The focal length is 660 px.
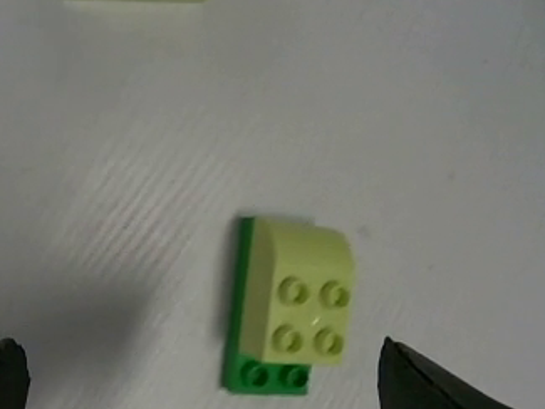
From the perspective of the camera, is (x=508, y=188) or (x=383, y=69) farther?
(x=508, y=188)

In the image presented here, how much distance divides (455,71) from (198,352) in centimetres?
15.9

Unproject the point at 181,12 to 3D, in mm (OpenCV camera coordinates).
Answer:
(-31, -64, 230)

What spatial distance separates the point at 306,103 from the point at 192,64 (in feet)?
0.15

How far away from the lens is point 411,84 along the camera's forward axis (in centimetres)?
27.6

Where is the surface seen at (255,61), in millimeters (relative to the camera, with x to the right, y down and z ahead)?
(-6, -51, 243)

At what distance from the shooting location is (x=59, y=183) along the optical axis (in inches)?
8.24

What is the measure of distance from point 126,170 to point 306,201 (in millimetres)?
70

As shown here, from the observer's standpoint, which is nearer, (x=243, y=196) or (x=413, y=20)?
(x=243, y=196)

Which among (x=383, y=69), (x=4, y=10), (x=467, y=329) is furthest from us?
(x=467, y=329)

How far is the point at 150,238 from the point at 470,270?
14.6cm

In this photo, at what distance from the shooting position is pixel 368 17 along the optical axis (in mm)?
266

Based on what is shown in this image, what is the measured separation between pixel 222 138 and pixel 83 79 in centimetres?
5.2

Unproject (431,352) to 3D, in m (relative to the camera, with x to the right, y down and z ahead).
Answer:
(0.068, 0.064, 0.282)

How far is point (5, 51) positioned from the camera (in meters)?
0.20

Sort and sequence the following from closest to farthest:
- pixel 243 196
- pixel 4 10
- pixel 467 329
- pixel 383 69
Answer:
1. pixel 4 10
2. pixel 243 196
3. pixel 383 69
4. pixel 467 329

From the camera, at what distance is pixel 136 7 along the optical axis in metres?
0.22

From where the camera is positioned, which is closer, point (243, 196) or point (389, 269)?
point (243, 196)

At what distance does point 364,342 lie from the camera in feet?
0.87

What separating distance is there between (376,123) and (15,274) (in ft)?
0.49

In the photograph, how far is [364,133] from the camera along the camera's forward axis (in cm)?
26.5

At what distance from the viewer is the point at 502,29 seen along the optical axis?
299mm

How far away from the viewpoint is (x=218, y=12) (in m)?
0.24
